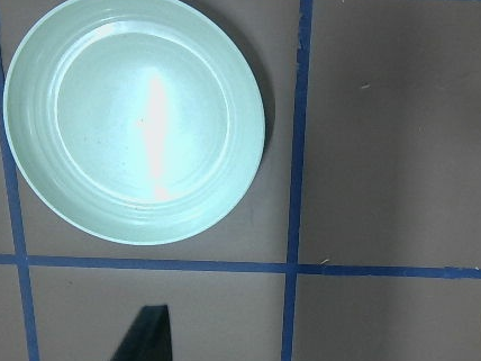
How far is the plate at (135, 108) beyond where the jaws currently end, along the gripper axis? (in centimetres) Number only.
27.2
sideways and vertical correction to aim the gripper at the plate? (in centimetres) Number only. Count right and up as positive.
[-14.1, +4.5]
